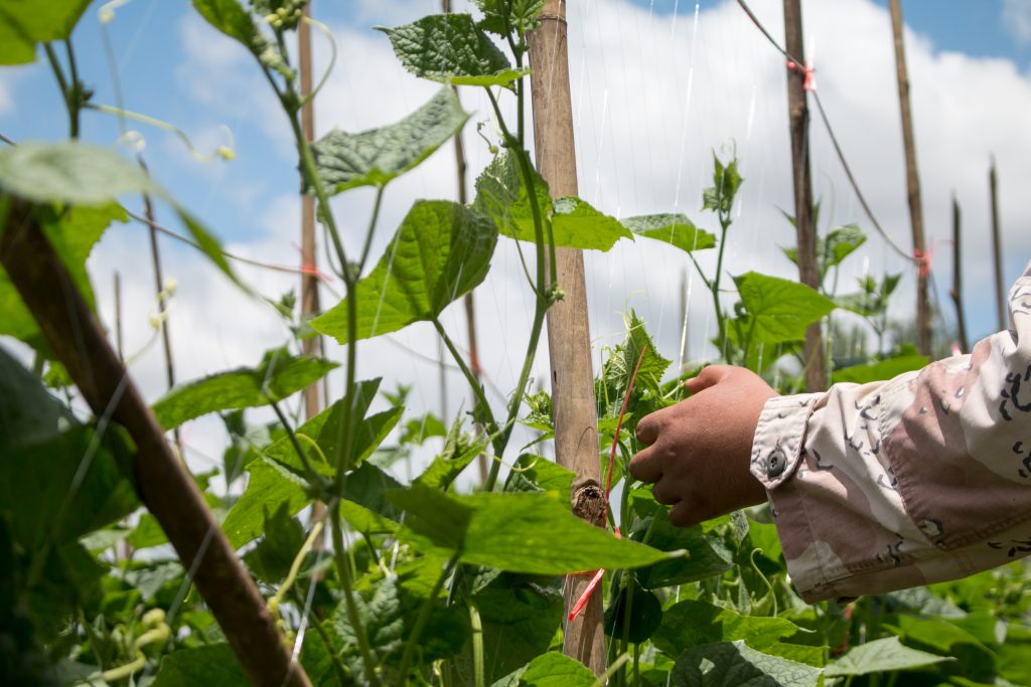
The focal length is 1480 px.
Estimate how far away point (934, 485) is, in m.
0.83
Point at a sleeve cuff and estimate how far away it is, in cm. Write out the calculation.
Pixel: (780, 438)
Edges: (763, 485), (797, 393)
Span in pixels = sqrt((797 - 763)^2 + (485 - 393)^2) = 98 px
Actual span ≈ 5.9 cm
Distance = focal length * actual span / span in pixels = 1480 * 5.9 / 98 = 89.1 cm
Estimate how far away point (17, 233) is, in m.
0.53
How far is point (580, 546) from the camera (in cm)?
60.5
